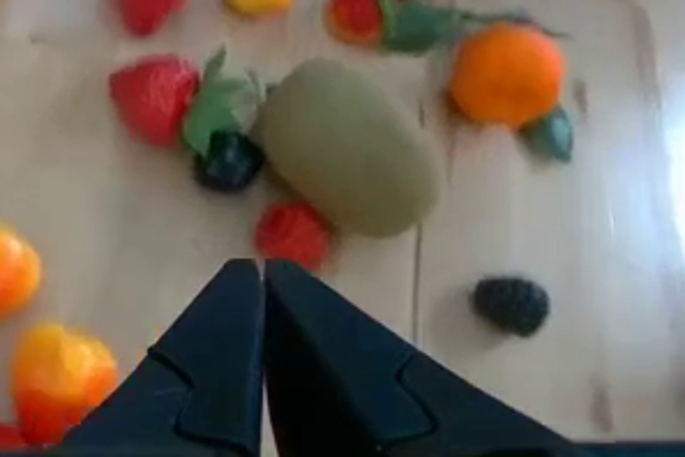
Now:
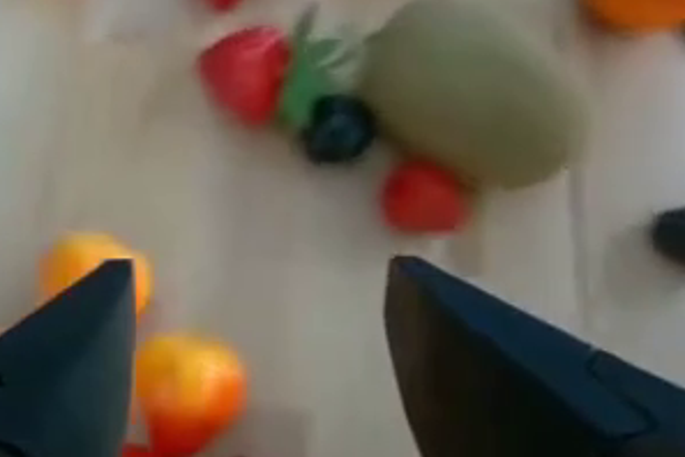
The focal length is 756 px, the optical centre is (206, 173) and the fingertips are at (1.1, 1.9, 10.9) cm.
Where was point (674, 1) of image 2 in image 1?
[516, 104]
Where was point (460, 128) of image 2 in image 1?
[336, 177]
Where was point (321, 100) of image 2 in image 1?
[220, 133]
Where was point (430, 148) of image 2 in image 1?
[306, 192]
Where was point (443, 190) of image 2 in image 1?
[312, 230]
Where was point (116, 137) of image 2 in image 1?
[24, 135]
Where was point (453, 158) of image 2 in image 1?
[324, 203]
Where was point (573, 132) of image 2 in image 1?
[423, 199]
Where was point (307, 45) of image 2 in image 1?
[213, 82]
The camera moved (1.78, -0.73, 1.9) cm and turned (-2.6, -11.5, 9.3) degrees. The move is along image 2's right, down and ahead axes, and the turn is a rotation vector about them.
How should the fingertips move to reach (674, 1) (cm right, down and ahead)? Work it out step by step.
In image 1: (516, 104)
Lens distortion: small, but there's too little parallax to triangulate reliably
Estimated depth: about 25.3 cm
Right of the camera: about 15.9 cm
Down from the camera: about -5.8 cm
Offset = (right, down, depth) - fingertips = (15.9, -5.8, 25.3) - (1.1, 1.9, 10.9) = (14.8, -7.7, 14.4) cm
Between the fingers? no
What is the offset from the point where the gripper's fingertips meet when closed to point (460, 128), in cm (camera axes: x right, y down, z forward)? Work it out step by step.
In image 1: (336, 177)
Lens distortion: small
Corrected for the turn = (336, 177) rotated by (2.6, 11.5, -9.3) degrees = (496, 107)
Disparity in x = 496 - 460 = 36 px
Pixels from centre = 496 - 206 = 290 px
Depth = (focal length * move right - pixels from centre * move ahead) / disparity = (756 * 1.78 - 290 * 1.9) / 36 = (1345.68 - 551) / 36 = 794.68 / 36 = 22.1 cm
Right of the camera = (x - centre x) * depth / focal length = (460 - 206) * 22.1 / 756 = 7.4 cm
Down from the camera = (y - centre y) * depth / focal length = (128 - 173) * 22.1 / 756 = -1.3 cm
Offset = (right, down, depth) - fingertips = (7.4, -1.3, 22.1) - (1.1, 1.9, 10.9) = (6.3, -3.2, 11.2) cm
Between the fingers? no
